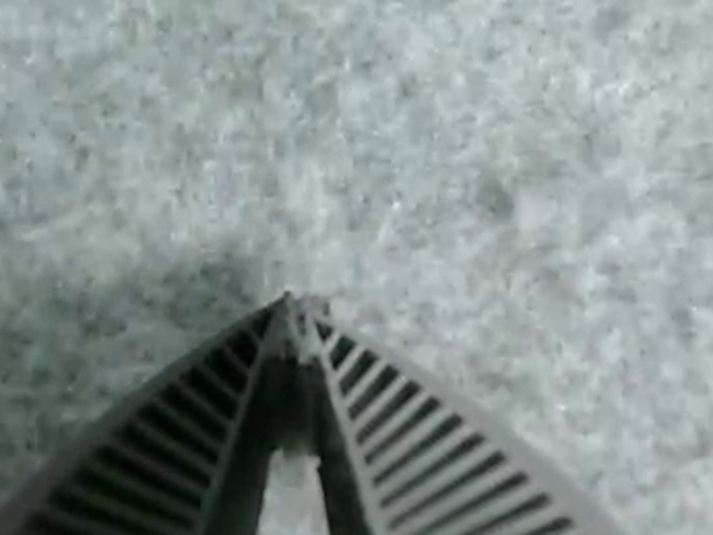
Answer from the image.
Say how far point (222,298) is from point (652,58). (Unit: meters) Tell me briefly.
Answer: roughly 0.076m
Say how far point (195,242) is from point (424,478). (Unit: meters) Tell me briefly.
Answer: roughly 0.062m
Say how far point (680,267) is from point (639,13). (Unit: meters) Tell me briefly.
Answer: roughly 0.039m
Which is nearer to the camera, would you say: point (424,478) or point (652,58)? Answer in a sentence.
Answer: Point (424,478) is in front.
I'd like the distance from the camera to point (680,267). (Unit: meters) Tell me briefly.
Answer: Depth: 0.142m.
